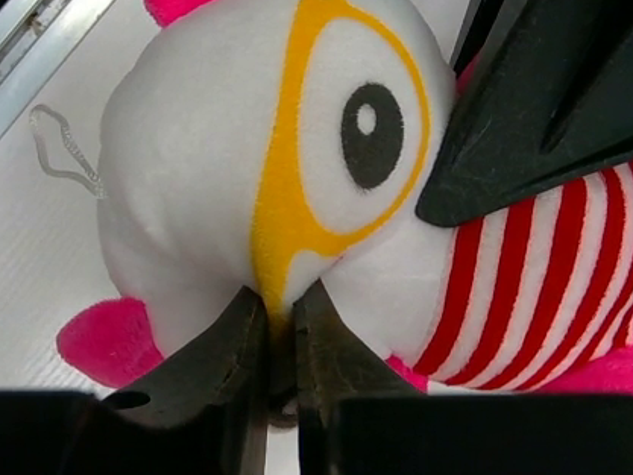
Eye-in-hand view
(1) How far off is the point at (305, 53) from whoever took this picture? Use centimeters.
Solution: 13
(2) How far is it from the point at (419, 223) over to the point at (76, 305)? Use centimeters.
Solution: 18
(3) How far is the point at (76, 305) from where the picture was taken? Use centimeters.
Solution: 27
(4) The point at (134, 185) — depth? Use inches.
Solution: 5
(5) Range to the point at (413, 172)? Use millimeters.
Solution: 140
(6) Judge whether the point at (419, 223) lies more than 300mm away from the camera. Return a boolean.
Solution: False
